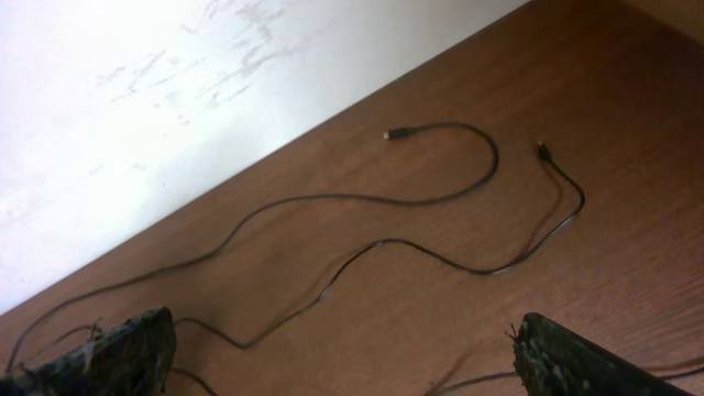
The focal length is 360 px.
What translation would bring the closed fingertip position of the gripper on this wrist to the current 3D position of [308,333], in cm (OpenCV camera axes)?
(-4.3, 11.2, 28.9)

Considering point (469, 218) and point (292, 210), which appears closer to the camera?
point (469, 218)

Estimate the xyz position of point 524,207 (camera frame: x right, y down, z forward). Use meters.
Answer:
(0.185, 0.011, 0.375)

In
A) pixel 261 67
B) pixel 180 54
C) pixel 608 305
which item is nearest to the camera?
pixel 608 305

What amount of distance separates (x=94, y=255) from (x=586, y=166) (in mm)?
670

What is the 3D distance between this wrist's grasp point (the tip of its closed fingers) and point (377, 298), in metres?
0.29

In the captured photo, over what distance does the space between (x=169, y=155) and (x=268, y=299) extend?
224 mm

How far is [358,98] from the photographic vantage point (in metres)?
0.51

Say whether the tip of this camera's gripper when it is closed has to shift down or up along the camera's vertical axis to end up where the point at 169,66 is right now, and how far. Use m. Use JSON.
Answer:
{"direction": "up", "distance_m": 0.171}

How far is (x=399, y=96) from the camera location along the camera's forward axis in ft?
1.63

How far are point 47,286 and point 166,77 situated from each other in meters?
0.41

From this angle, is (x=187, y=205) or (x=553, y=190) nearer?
(x=553, y=190)

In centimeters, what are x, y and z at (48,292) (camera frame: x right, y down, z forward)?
(-45.3, 14.3, 53.4)

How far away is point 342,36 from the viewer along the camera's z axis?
0.43 m

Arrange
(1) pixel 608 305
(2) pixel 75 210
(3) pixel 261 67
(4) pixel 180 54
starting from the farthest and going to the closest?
(2) pixel 75 210
(3) pixel 261 67
(4) pixel 180 54
(1) pixel 608 305

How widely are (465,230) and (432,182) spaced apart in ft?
0.23

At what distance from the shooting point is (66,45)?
32.0 centimetres

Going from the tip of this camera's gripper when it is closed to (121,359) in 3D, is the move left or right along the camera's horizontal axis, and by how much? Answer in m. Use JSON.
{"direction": "left", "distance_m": 0.047}

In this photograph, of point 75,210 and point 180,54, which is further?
point 75,210

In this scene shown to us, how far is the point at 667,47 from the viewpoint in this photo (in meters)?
0.41

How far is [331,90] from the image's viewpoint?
482mm

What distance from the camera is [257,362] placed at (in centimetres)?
38.7

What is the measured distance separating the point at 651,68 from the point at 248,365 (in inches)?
22.10

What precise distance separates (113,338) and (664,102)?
510 mm

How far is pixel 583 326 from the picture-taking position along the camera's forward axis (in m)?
0.31

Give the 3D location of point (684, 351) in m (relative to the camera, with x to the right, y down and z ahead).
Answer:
(0.269, 0.124, 0.285)

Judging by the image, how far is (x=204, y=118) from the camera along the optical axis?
17.08 inches
